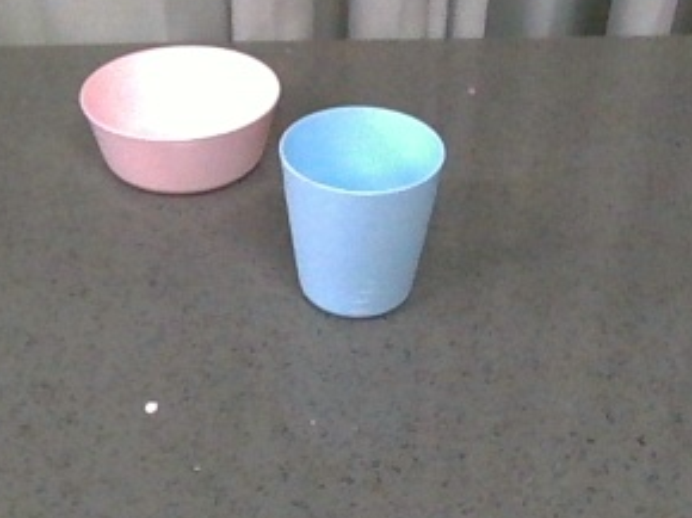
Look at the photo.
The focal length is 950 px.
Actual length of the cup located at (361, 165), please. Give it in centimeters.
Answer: About 10.4 cm.
